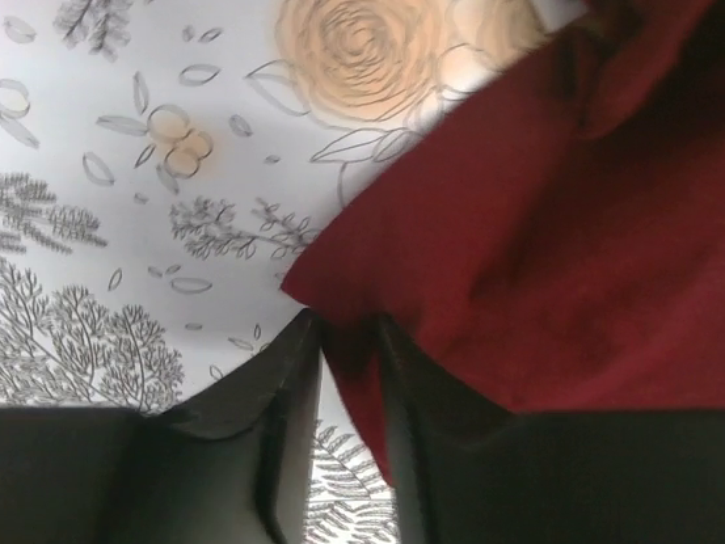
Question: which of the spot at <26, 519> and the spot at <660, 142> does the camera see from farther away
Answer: The spot at <660, 142>

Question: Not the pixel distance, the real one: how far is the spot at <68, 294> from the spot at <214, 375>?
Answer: 4.8 centimeters

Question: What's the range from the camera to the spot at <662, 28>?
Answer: 9.9 centimeters

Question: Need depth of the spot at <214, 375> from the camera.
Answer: 16.0 centimeters

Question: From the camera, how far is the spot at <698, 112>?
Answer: 11.8 centimeters

